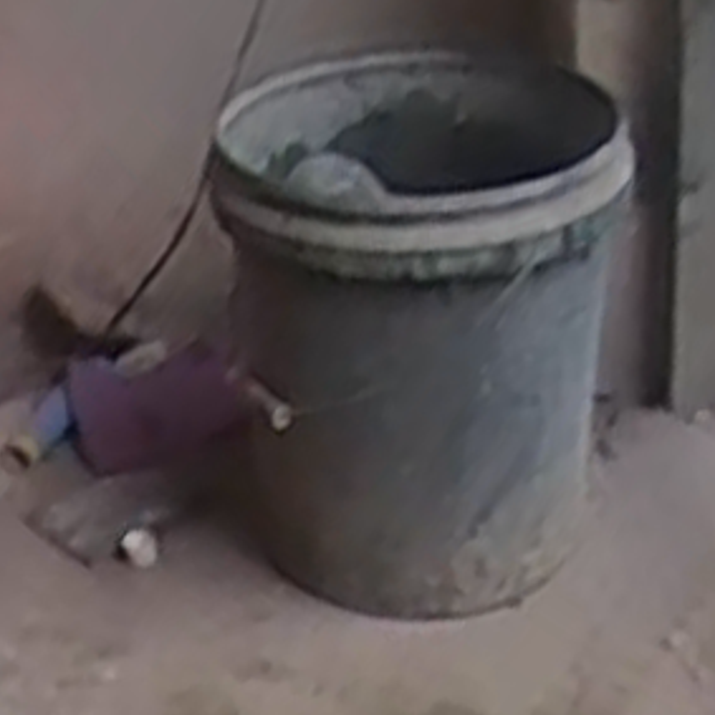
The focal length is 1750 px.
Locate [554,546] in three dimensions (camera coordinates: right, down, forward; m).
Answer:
(0.163, 0.157, 1.442)

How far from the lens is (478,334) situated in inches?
49.48

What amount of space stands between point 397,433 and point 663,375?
16.38 inches

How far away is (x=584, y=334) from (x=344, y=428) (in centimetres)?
19.6

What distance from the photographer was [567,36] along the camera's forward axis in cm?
150.8

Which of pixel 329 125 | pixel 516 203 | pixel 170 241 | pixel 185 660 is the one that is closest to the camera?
pixel 516 203

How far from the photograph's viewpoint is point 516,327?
1279 millimetres

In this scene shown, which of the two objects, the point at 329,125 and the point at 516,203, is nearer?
the point at 516,203

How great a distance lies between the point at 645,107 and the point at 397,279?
0.38m

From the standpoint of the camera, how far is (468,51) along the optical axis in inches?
59.57

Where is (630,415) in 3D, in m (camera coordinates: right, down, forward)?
(0.258, 0.056, 1.664)

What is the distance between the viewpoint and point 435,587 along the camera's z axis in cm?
140.9

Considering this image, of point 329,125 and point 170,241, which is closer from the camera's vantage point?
point 329,125

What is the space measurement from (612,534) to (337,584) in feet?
0.79

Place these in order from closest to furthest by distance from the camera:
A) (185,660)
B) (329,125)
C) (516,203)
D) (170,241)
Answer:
(516,203) → (185,660) → (329,125) → (170,241)

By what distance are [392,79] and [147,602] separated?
1.615 feet

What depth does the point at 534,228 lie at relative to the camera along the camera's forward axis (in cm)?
123.3

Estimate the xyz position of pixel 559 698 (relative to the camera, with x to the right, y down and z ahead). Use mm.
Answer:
(157, 264, 1339)

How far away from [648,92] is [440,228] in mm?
348

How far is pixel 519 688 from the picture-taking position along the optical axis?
4.406 ft

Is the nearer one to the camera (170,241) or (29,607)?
(29,607)

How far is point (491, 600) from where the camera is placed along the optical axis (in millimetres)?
1429

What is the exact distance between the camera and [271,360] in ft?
4.43
